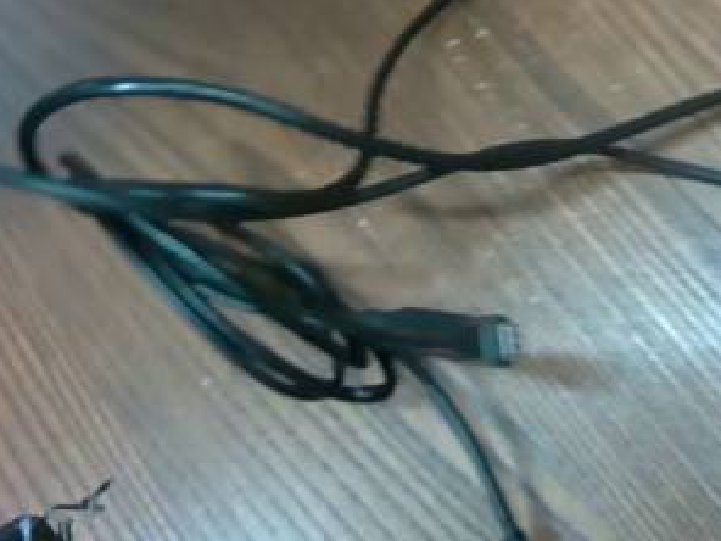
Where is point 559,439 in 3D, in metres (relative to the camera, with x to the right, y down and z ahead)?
(0.064, 0.055, 0.248)

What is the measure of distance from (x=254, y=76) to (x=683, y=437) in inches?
8.16

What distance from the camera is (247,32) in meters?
0.32

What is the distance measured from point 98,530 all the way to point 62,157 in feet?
0.50

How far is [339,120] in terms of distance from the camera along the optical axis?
29.9cm

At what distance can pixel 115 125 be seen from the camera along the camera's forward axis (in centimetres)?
34.1

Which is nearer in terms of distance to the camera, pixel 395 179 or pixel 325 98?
pixel 395 179

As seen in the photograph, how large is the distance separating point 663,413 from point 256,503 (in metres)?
0.14

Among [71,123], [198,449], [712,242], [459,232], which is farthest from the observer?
[71,123]

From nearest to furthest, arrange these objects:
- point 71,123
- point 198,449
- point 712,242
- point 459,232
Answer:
point 712,242, point 459,232, point 198,449, point 71,123

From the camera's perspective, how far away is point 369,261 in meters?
0.28

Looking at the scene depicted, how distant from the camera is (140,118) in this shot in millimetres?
337

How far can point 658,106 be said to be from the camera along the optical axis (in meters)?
0.25

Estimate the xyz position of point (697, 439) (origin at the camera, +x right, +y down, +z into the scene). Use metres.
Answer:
(0.104, 0.052, 0.231)

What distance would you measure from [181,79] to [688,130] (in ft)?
0.65

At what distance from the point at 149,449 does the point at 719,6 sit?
0.26 metres

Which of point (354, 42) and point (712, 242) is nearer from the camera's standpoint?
point (712, 242)

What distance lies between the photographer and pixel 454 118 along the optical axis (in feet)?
0.92

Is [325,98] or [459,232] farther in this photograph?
[325,98]

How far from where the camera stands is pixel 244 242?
30.6 cm

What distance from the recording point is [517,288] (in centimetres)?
26.2

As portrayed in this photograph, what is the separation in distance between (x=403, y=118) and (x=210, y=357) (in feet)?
0.37

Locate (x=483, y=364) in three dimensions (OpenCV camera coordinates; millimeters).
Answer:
(42, 31, 262)
